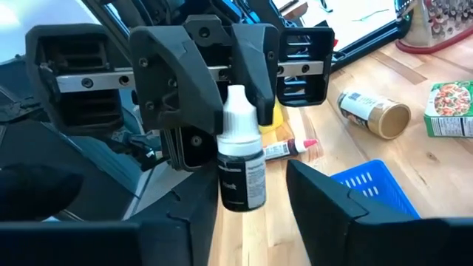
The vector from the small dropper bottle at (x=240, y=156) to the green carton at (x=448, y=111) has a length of 36 centimeters.
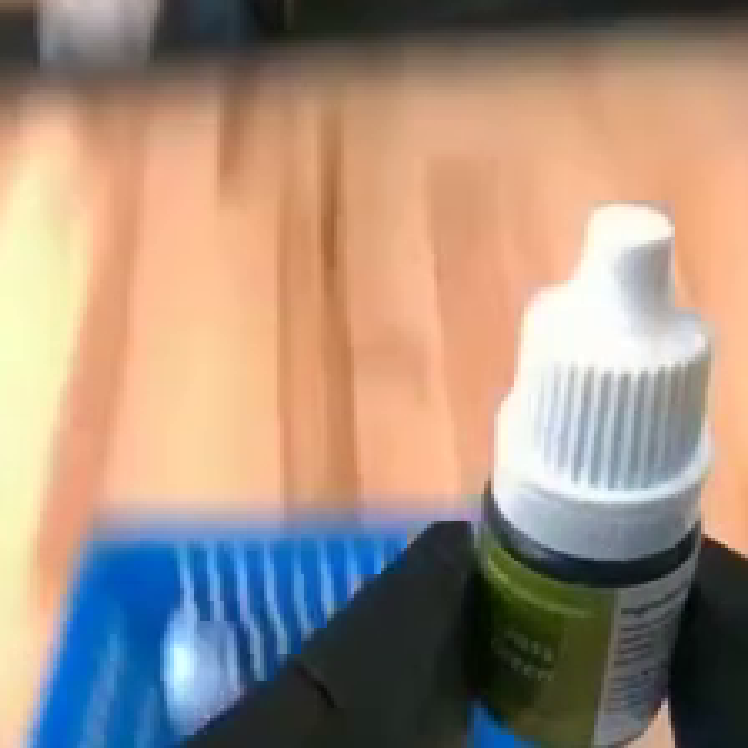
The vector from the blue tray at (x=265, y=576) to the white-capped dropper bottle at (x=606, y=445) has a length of 20 centimeters.
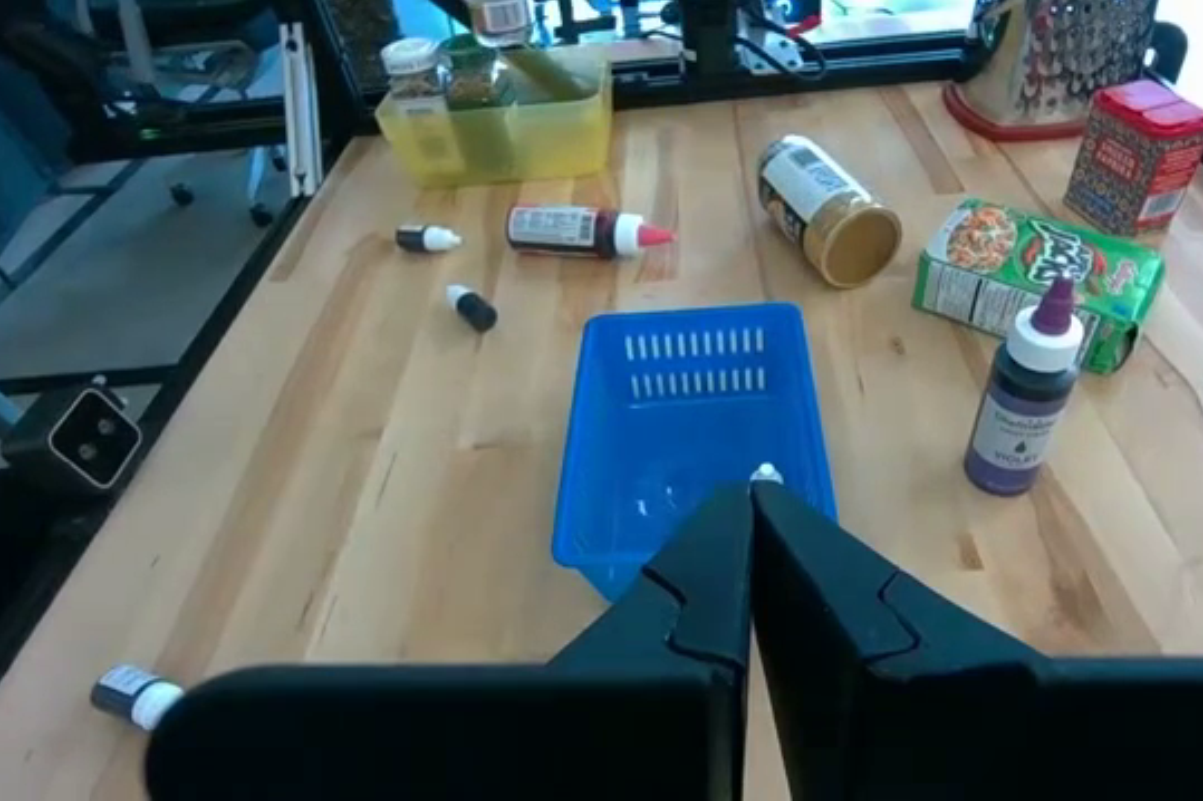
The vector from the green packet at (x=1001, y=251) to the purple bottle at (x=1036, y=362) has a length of 15 centimeters.
